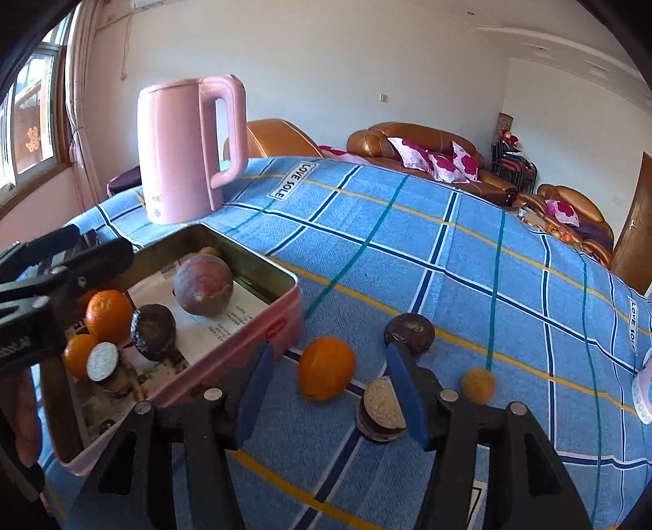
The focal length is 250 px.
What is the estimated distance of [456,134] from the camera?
2670 millimetres

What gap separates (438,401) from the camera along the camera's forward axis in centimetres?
7.0

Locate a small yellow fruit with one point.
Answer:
(478,385)

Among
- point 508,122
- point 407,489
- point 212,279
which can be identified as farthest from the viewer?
point 508,122

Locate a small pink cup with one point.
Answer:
(644, 396)

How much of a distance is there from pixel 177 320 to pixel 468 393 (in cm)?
23.1

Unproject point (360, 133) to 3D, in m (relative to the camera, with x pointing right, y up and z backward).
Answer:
(0.306, 1.443, -2.147)

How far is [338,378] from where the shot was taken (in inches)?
5.33

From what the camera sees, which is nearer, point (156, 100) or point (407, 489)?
point (407, 489)

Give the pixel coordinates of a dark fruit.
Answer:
(410, 332)

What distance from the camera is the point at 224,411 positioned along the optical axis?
67mm

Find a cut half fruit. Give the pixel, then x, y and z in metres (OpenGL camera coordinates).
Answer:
(381, 410), at (0.027, -0.067, -0.115)

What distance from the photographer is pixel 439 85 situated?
2165 millimetres

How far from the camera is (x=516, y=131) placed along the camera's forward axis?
2635 millimetres

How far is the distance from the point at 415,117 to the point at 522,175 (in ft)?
5.833

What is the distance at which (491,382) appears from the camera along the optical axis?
13.5 centimetres

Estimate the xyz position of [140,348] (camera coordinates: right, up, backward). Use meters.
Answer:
(-0.133, -0.048, -0.136)

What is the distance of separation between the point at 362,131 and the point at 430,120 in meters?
1.051

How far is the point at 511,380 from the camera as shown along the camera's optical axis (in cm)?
15.2

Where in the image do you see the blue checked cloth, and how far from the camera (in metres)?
(448, 244), 0.268 metres

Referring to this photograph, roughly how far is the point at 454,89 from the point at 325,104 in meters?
1.898

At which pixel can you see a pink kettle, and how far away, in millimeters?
(188, 146), 267 millimeters

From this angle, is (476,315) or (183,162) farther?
(183,162)
